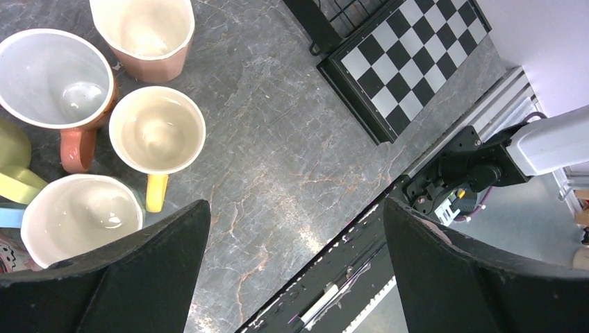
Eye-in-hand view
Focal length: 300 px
By how much does the camera's distance to the spot at (515,118) exceed its distance to the peach-handled mug at (55,76) in cm?
32.0 centimetres

Estimate depth: the blue-handled mug at (80,215). Measure in cm.
29.0 centimetres

what is distance of the yellow-handled mug at (158,132) to the camera
Measure in cm.
35.7 centimetres

